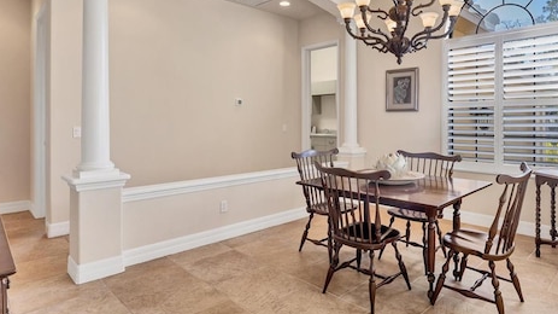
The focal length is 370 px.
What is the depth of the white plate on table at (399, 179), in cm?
299.8
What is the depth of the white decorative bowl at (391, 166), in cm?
313.7
